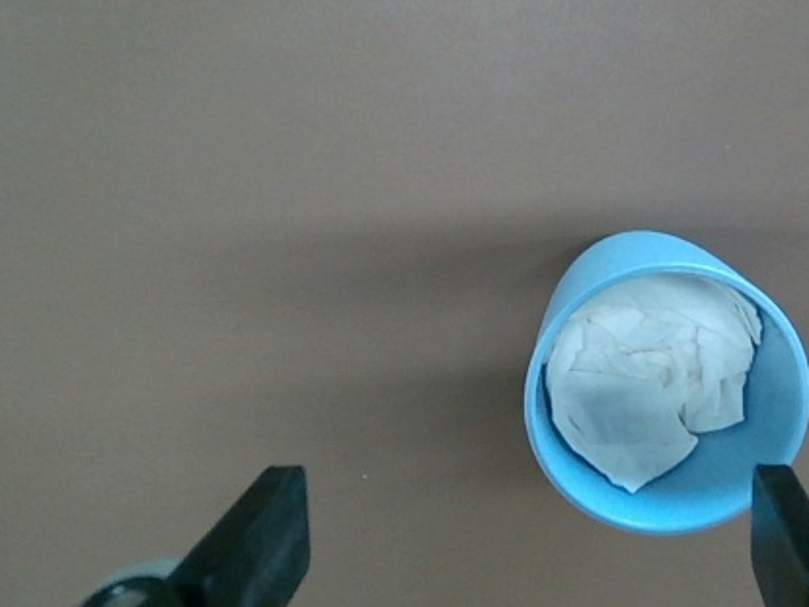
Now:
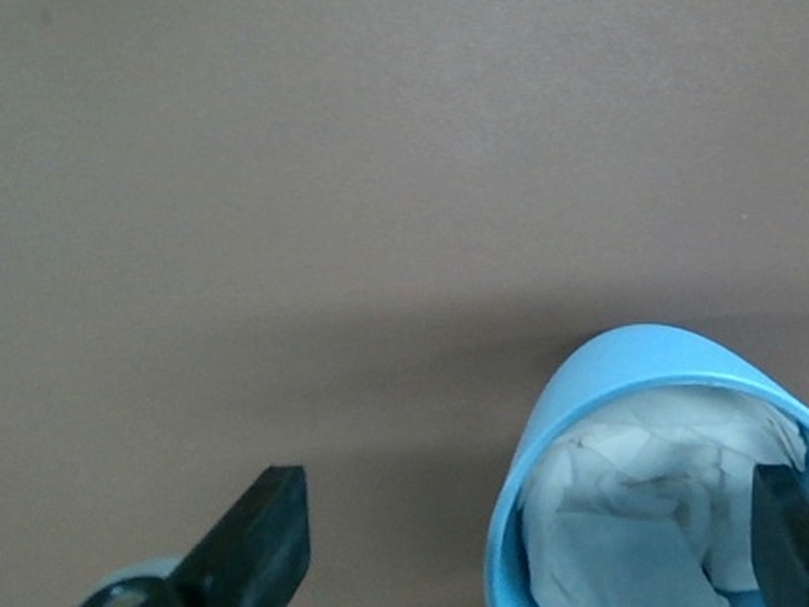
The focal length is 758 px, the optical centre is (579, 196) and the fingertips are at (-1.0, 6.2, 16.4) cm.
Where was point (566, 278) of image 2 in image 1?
[578, 191]
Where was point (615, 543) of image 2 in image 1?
[613, 394]
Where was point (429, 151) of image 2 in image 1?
[467, 82]
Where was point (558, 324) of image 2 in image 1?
[570, 229]
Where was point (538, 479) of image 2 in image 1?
[558, 343]
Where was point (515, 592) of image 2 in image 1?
[543, 421]
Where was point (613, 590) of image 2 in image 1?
[610, 427]
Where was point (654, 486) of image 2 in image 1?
[645, 355]
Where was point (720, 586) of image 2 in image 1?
[692, 429]
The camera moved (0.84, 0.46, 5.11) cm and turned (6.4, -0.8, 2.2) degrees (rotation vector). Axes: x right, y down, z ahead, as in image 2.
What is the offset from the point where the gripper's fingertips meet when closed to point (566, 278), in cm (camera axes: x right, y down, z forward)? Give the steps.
Match in image 1: (578, 191)
Lens distortion: small
Corrected for the turn = (578, 191) rotated by (-6.4, 0.8, -2.2) degrees = (590, 276)
Parallax in x = 590 - 566 = 24 px
Pixels from centre = 590 - 579 = 11 px
Depth = (focal length * move right - pixels from centre * move ahead) / parallax = (758 * 0.84 - 11 * 5.11) / 24 = (636.72 - 56.21) / 24 = 580.51 / 24 = 24.2 cm
Right of the camera = (x - centre x) * depth / focal length = (566 - 579) * 24.2 / 758 = -0.4 cm
Down from the camera = (y - centre y) * depth / focal length = (278 - 196) * 24.2 / 758 = 2.6 cm
Offset = (right, down, depth) - fingertips = (-0.4, 2.6, 24.2) - (-1.0, 6.2, 16.4) = (0.6, -3.6, 7.8) cm
Is that point where the fingertips would close? no
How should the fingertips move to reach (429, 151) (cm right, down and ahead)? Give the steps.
Match in image 1: (467, 82)
Lens distortion: small
Corrected for the turn = (467, 82) rotated by (-6.4, 0.8, -2.2) degrees = (476, 172)
Parallax in x = 476 - 429 = 47 px
Pixels from centre = 476 - 579 = -103 px
Depth = (focal length * move right - pixels from centre * move ahead) / parallax = (758 * 0.84 - (-103) * 5.11) / 47 = (636.72 - (-526.33)) / 47 = 1163.05 / 47 = 24.7 cm
Right of the camera = (x - centre x) * depth / focal length = (429 - 579) * 24.7 / 758 = -4.9 cm
Down from the camera = (y - centre y) * depth / focal length = (151 - 196) * 24.7 / 758 = -1.5 cm
Offset = (right, down, depth) - fingertips = (-4.9, -1.5, 24.7) - (-1.0, 6.2, 16.4) = (-3.9, -7.7, 8.3) cm
Is that point where the fingertips would close? no
